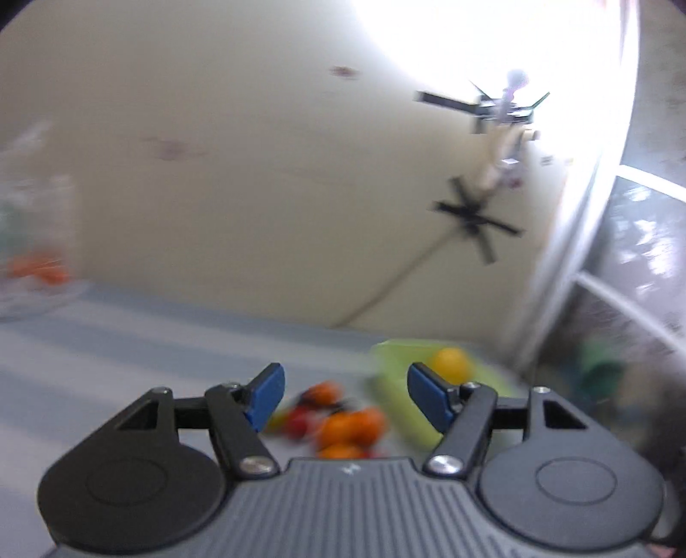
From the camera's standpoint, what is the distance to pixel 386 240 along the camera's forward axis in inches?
20.00

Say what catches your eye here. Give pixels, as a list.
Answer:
- basin (399, 386)

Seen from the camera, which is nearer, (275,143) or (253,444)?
(253,444)

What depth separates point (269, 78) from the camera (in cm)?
34.1

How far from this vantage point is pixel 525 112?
1.478 ft

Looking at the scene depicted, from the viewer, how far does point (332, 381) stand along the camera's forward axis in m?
0.39

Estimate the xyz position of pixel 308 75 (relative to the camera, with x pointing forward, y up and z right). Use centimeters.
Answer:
(35.5, 29.5, -5.7)

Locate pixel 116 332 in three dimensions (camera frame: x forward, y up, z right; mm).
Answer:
(315, -45, -288)

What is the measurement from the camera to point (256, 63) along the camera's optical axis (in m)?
0.33

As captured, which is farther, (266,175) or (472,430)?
(266,175)

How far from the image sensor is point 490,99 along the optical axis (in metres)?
0.43

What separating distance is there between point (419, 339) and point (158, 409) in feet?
1.93

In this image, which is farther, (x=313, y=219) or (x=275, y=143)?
(x=313, y=219)

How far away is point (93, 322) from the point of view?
0.31m

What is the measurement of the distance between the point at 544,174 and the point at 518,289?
0.886 ft

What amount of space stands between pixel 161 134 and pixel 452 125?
436 mm

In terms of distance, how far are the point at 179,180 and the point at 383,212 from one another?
30.5 cm

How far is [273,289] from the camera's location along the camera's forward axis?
484 mm
